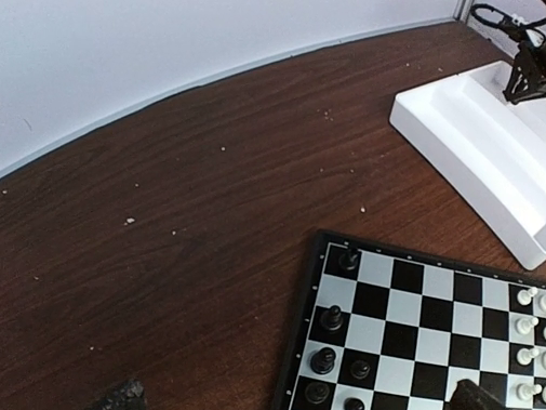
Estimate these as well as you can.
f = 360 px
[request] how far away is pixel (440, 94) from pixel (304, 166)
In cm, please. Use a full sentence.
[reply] Measured in 3D, the distance from pixel (304, 166) to pixel (440, 94) is 24.3 centimetres.
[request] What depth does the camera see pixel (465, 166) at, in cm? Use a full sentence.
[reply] Seen from the camera, pixel (465, 166) lies at a depth of 36.6 centimetres.
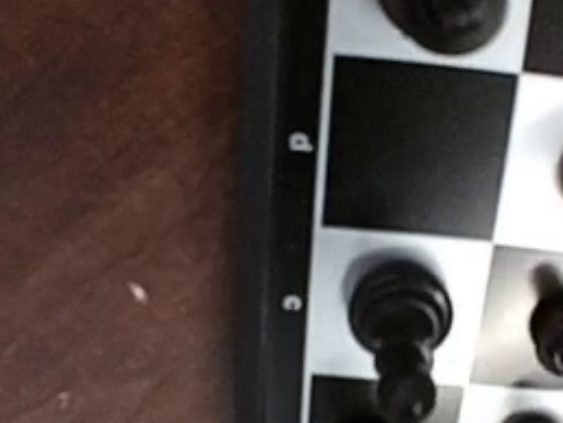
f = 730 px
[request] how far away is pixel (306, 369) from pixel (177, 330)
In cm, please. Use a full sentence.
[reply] Measured in 3D, the distance from pixel (177, 330) to pixel (306, 369) is 3.5 centimetres.
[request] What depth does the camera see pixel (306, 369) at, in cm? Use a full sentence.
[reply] Seen from the camera, pixel (306, 369) lies at a depth of 14.4 centimetres.
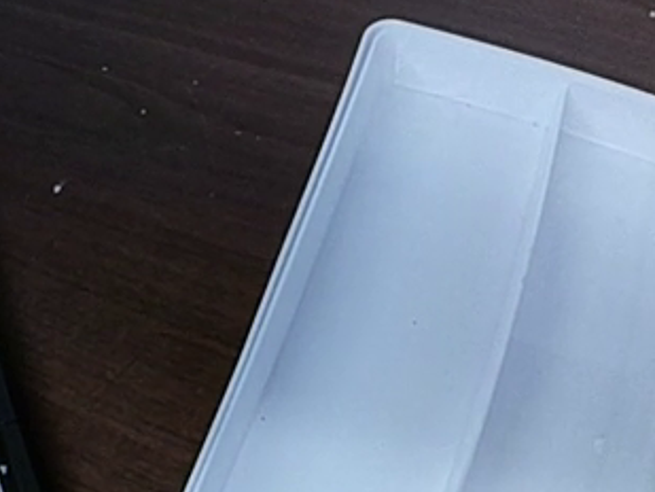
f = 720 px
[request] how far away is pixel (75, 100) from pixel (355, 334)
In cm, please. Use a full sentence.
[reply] Measured in 3D, the distance from pixel (355, 334) to pixel (75, 100) is 17.7 centimetres.
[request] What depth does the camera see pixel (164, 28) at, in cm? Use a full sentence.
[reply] Seen from the camera, pixel (164, 28) lies at a depth of 34.5 centimetres.
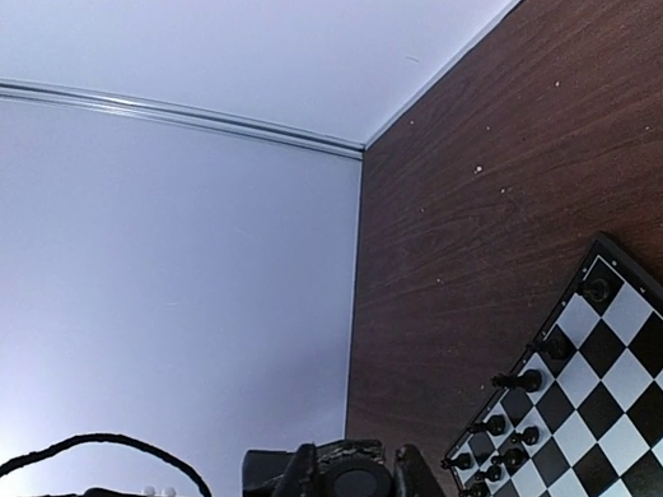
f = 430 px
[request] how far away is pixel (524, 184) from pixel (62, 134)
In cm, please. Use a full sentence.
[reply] Measured in 3D, the distance from pixel (62, 134) to pixel (524, 184) is 78.7 centimetres.
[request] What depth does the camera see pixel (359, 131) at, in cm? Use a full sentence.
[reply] Seen from the camera, pixel (359, 131) lies at a depth of 81.6 centimetres.
